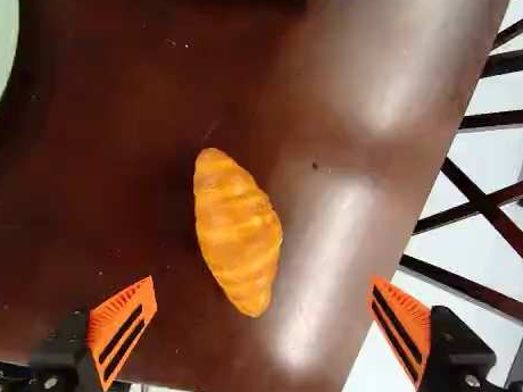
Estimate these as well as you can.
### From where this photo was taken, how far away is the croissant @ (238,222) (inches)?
7.8 inches

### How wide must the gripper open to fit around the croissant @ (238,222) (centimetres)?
6.5 centimetres

